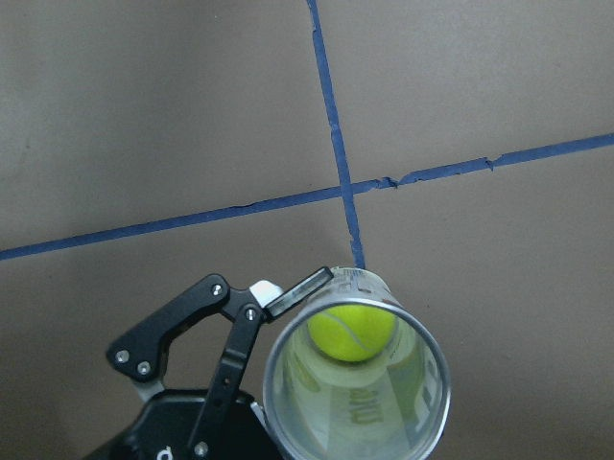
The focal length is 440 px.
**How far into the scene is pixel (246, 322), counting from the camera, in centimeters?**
It's 19.6 centimeters away.

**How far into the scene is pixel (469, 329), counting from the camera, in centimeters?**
It's 37.4 centimeters away.

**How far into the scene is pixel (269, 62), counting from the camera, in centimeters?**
It's 43.3 centimeters away.

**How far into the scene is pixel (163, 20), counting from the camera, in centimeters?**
It's 45.7 centimeters away.

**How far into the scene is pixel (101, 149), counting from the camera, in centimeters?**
It's 45.0 centimeters away.

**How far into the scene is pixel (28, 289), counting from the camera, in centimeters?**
It's 44.4 centimeters away.

